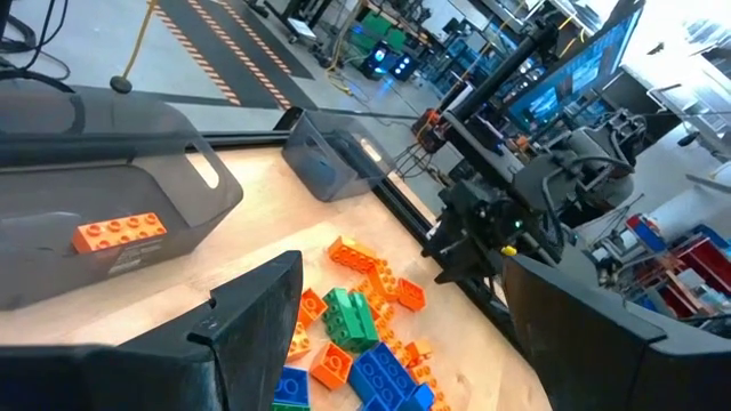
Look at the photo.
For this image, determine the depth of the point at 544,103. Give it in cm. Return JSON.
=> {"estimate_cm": 129.9}
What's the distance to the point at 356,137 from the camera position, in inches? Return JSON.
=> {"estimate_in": 31.9}
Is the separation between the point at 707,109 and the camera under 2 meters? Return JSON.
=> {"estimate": false}
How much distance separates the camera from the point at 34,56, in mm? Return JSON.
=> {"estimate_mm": 1563}
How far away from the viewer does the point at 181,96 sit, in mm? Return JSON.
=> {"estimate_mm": 2089}
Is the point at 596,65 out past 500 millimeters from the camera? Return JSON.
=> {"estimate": true}
